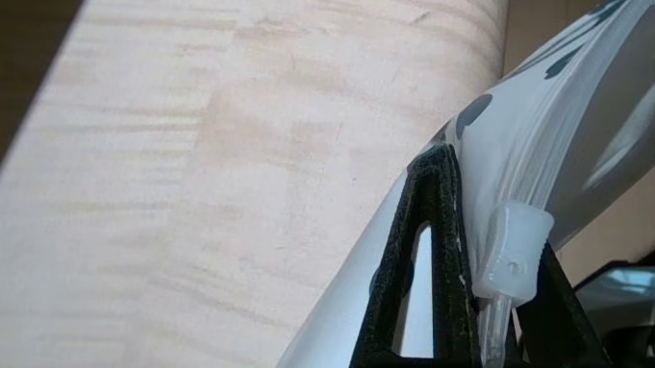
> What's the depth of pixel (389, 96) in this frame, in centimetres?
About 28.3 cm.
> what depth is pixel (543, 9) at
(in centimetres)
About 124.4 cm.
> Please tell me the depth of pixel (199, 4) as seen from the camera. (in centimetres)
About 32.0 cm.
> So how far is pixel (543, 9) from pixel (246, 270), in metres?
About 1.168 m.
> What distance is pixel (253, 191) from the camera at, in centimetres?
About 26.8 cm.
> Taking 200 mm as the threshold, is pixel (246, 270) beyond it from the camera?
Yes.
